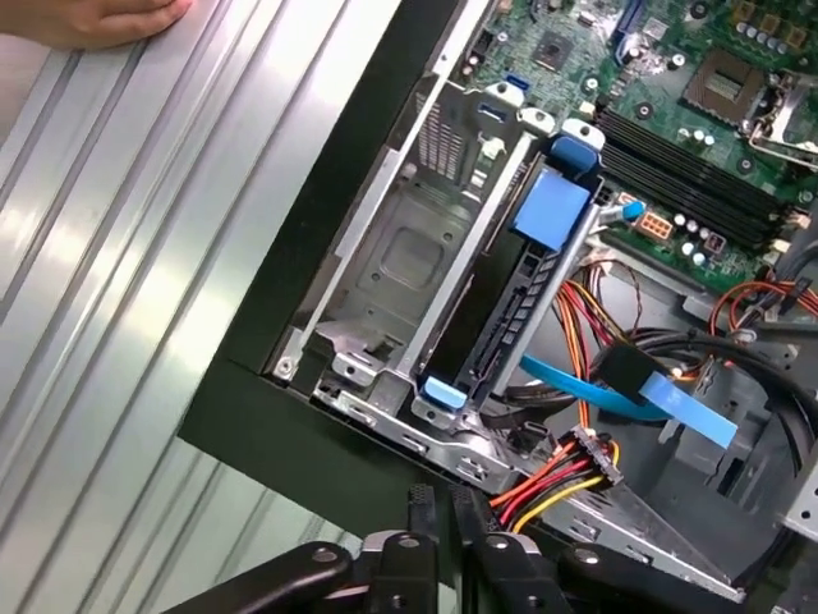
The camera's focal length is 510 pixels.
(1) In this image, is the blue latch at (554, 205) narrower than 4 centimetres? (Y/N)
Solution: Y
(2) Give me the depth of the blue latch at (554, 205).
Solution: About 19.7 centimetres
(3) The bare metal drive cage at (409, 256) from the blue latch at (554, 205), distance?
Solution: About 17.0 centimetres
